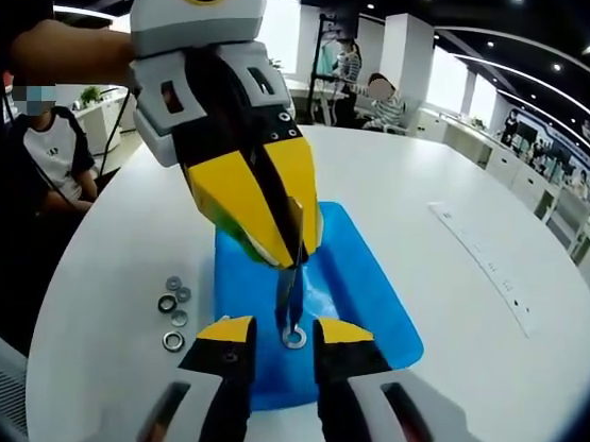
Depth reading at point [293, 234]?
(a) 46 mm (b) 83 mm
b
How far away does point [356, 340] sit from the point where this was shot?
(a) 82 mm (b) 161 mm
a
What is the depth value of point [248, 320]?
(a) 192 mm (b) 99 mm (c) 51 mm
b
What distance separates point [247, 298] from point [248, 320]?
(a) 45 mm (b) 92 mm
b
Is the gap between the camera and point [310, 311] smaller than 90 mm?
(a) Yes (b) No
b
